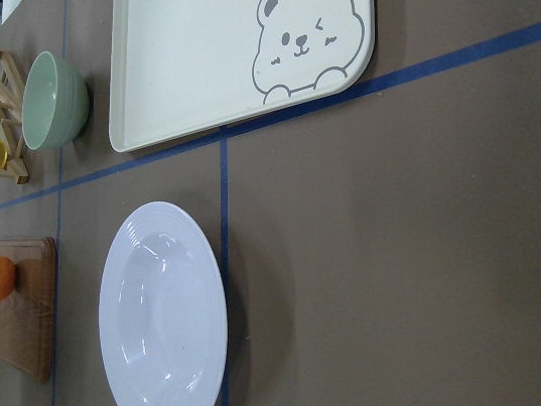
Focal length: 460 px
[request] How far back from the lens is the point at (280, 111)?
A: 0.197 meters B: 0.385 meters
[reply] B
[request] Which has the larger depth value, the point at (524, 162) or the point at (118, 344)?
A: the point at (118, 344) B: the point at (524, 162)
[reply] A
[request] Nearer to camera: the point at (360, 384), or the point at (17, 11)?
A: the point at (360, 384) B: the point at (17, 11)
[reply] A
